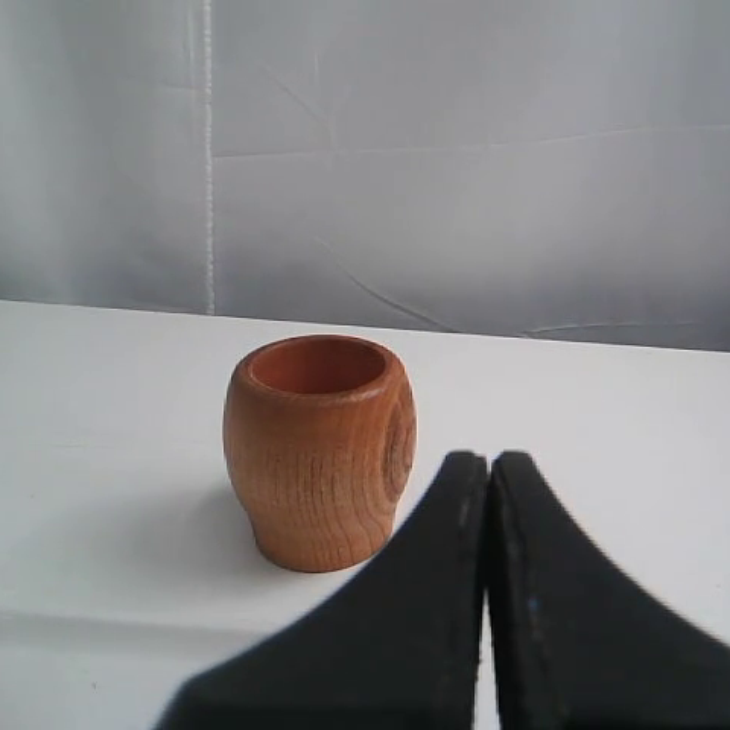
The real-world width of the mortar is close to 10 cm.
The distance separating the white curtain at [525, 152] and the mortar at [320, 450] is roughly 48 cm.
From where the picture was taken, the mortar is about 38 cm away.
